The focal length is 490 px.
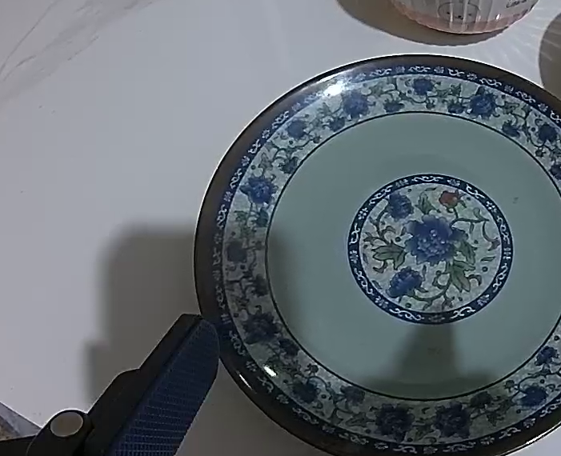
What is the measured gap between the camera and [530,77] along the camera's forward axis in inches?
9.62

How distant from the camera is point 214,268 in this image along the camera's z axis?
0.710ft

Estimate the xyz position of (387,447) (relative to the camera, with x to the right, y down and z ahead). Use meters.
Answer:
(0.035, 0.082, 0.167)

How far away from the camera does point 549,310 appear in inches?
7.18

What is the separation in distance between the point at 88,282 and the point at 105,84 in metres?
0.142

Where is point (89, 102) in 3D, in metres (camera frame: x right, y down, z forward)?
(-0.136, -0.081, 0.314)

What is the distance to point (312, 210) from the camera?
231 millimetres

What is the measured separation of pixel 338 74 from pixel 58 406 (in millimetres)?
226

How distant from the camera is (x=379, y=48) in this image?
27.6 cm

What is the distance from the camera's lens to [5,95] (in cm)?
34.7

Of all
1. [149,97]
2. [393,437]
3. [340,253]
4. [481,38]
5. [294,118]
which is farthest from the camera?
[149,97]

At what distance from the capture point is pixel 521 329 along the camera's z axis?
0.184m

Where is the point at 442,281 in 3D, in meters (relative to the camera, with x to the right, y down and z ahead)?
(0.069, 0.024, 0.203)

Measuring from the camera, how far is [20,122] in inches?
12.82

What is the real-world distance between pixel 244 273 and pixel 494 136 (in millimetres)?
137

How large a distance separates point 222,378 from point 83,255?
107mm

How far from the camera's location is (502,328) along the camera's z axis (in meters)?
0.187

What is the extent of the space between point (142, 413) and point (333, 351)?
128mm

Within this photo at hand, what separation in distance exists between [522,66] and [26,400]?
0.338 metres

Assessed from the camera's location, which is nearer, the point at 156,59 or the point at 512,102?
the point at 512,102

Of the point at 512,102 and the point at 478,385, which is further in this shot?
the point at 512,102

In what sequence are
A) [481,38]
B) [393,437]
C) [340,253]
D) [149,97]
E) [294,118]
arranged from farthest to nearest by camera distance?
1. [149,97]
2. [481,38]
3. [294,118]
4. [340,253]
5. [393,437]

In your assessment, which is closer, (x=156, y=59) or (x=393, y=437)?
(x=393, y=437)
